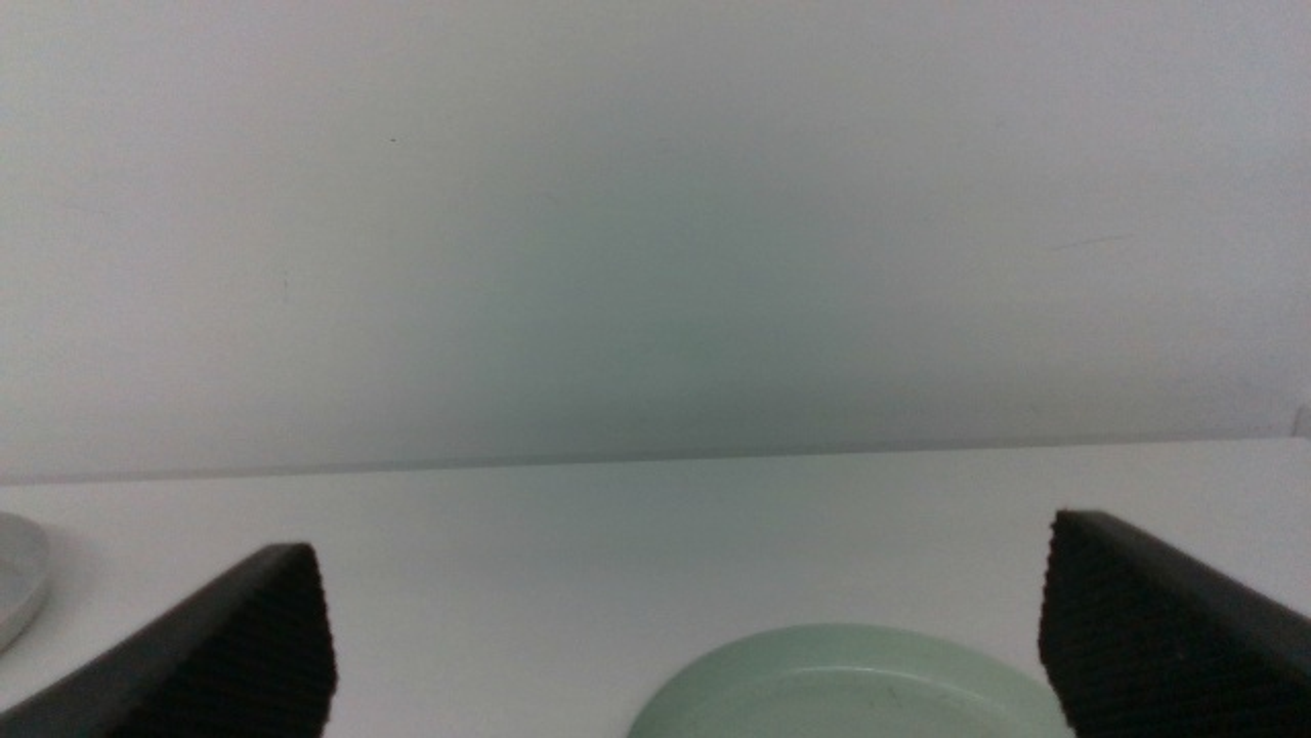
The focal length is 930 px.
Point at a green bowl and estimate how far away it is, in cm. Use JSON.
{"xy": [808, 679], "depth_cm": 41.7}
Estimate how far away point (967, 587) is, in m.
0.481
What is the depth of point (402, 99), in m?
0.589
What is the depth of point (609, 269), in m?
0.637
